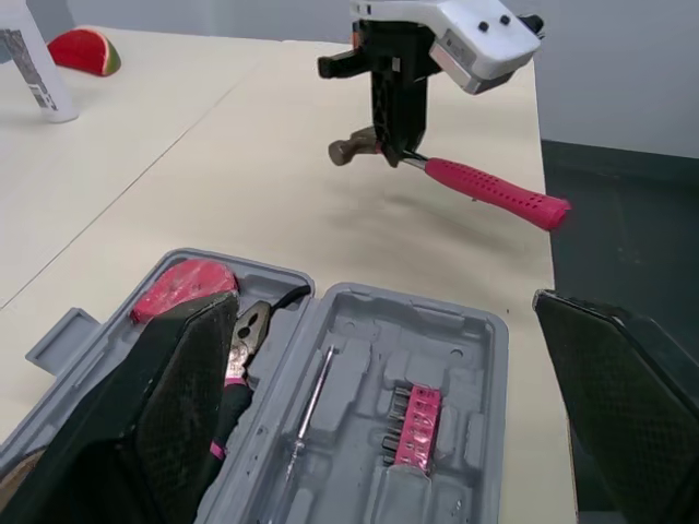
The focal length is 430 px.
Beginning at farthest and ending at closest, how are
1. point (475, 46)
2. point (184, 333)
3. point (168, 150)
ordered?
point (168, 150) > point (475, 46) > point (184, 333)

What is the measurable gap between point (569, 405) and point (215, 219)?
33.5cm

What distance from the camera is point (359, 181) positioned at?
408mm

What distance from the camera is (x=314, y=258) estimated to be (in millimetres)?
336

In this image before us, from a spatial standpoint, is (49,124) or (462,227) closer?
(462,227)

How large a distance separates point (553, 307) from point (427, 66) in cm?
20.4

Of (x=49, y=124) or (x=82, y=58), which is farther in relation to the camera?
(x=82, y=58)

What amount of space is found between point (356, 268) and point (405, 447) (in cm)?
14.4

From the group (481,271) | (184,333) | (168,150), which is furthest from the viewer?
(168,150)

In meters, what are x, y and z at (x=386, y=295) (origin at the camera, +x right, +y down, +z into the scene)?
(0.021, 0.023, 0.285)

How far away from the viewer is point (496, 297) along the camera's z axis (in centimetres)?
30.7

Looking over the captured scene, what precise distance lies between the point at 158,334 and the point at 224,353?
0.022m

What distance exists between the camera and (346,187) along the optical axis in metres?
0.403

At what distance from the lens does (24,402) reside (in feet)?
0.827

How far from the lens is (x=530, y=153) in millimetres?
439

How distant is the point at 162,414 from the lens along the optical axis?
0.062 m

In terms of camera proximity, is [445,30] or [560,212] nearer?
[445,30]

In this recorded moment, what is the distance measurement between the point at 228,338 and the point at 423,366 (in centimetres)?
17.6

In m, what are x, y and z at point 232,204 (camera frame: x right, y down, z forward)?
(-0.109, -0.050, 0.387)

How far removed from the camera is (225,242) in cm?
35.0

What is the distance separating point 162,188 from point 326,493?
32.0cm

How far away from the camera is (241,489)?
203 millimetres

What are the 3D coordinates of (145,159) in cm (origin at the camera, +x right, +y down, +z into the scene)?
(-21.7, -10.5, 44.8)
